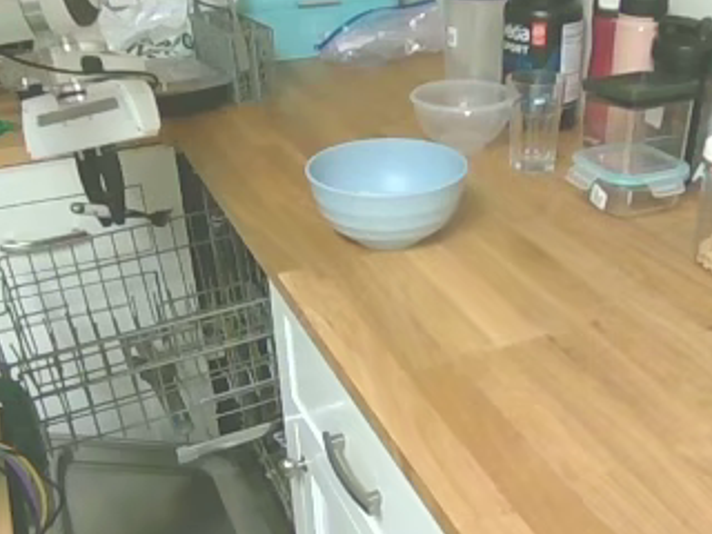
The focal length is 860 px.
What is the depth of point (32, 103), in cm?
112.0
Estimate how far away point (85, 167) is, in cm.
111.8
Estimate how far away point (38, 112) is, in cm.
112.2
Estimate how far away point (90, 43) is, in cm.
108.5
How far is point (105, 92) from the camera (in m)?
1.066
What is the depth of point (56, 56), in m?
1.056
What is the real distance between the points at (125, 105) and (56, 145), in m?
0.132
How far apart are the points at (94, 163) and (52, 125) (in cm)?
7.5
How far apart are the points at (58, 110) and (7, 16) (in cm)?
16.1
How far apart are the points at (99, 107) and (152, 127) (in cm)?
7.4
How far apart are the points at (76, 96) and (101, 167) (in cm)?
9.1
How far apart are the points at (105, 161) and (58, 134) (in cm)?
7.5
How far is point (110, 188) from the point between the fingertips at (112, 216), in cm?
4.1
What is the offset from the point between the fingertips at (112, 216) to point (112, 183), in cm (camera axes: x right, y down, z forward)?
0.7, -4.1, -1.8
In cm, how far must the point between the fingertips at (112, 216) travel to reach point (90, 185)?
4.8
